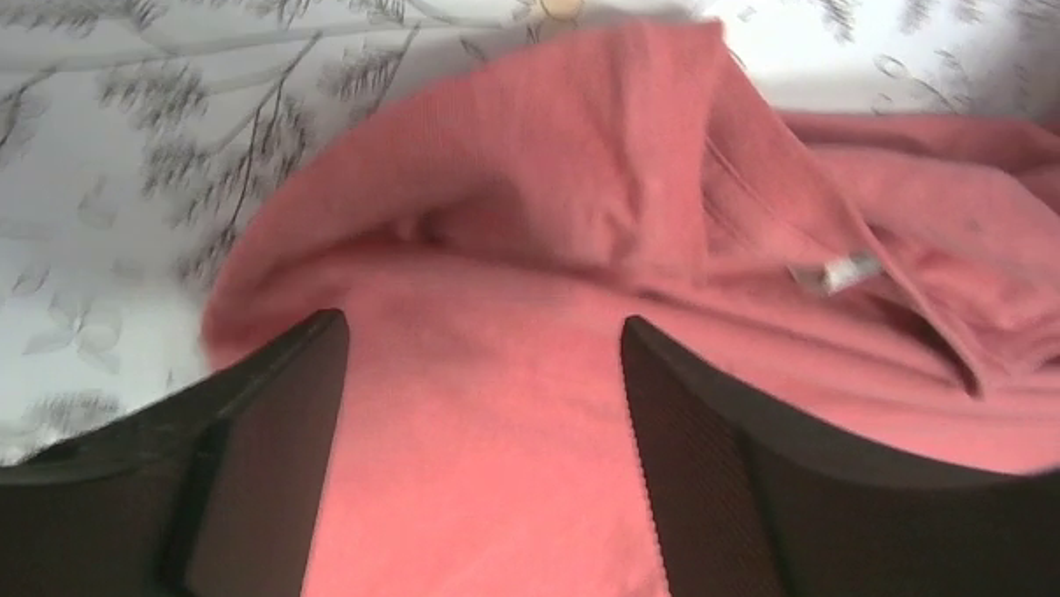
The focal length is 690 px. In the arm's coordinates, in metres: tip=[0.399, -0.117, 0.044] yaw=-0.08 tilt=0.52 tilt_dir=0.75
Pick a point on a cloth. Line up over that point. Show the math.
Cloth: at (594, 179)
Where the gripper would land: (450, 286)
Error right in the image ≈ 0.026 m
Error up in the image ≈ 0.031 m
Image right, in the arm's axes = (cos(yaw), sin(yaw)) = (cos(-0.08), sin(-0.08)) = (0.997, -0.080)
Image up, in the arm's axes = (-sin(yaw), cos(yaw)) = (0.080, 0.997)
Move = error right × image right + error up × image up = 0.026 × (0.997, -0.080) + 0.031 × (0.080, 0.997) = (0.028, 0.029) m
Target = tip + move = (0.399, -0.117) + (0.028, 0.029) = (0.427, -0.088) m
Length of the move = √(0.028² + 0.029²) = 0.040 m
Lined up to begin with (within 0.02 m)? 0.040 ≥ 0.02, so no
